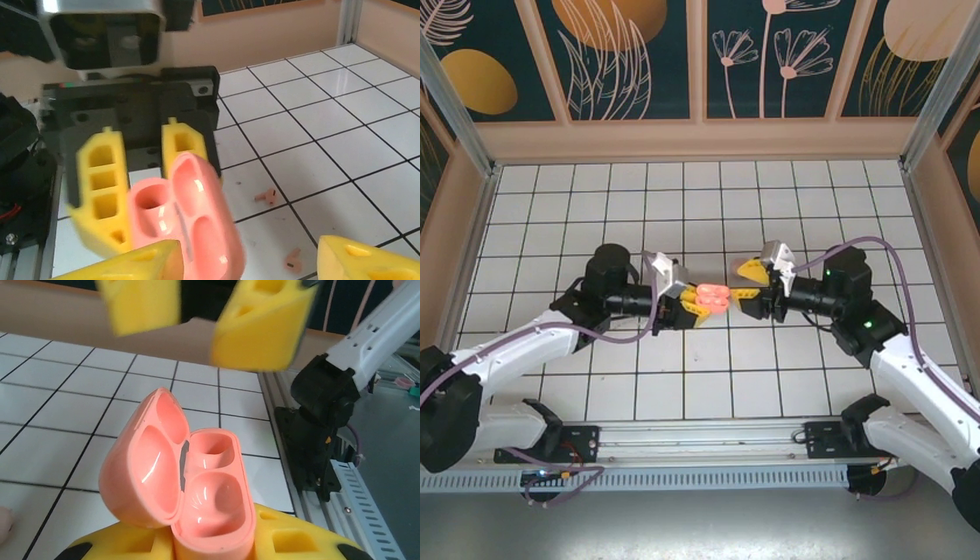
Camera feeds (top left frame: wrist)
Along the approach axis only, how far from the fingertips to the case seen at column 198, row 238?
2.5 centimetres from the fingertips.
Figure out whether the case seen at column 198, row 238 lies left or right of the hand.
For the case seen at column 198, row 238, it's left.
